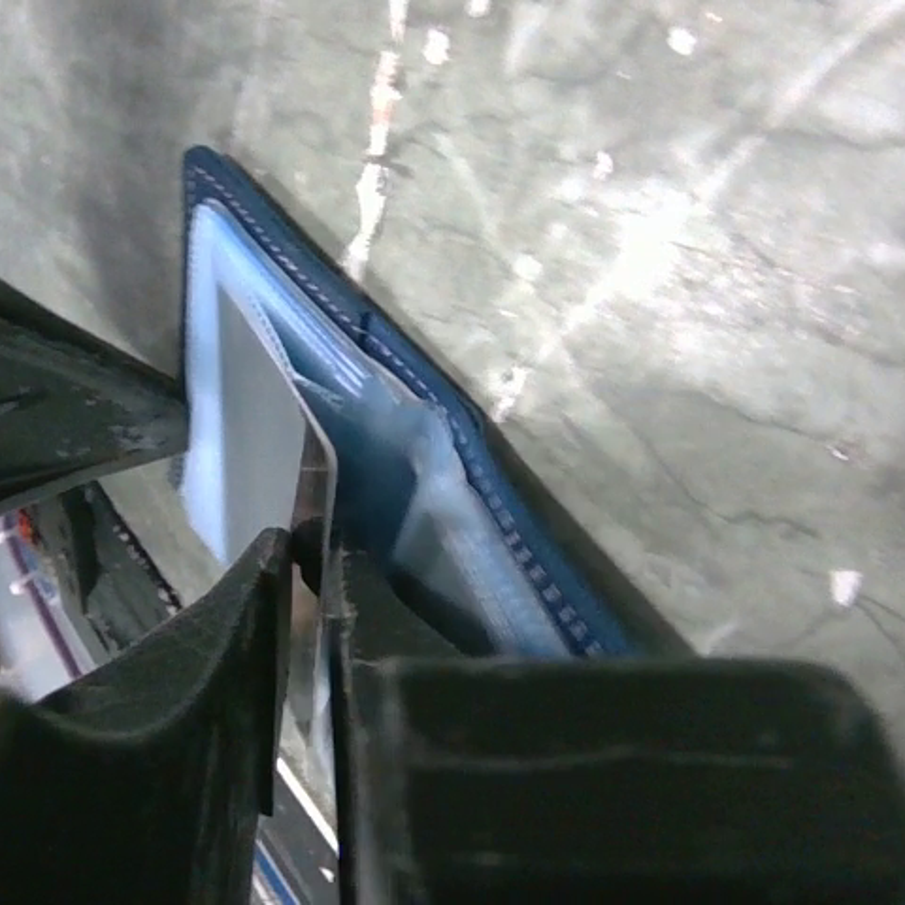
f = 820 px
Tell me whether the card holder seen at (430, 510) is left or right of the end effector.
Right
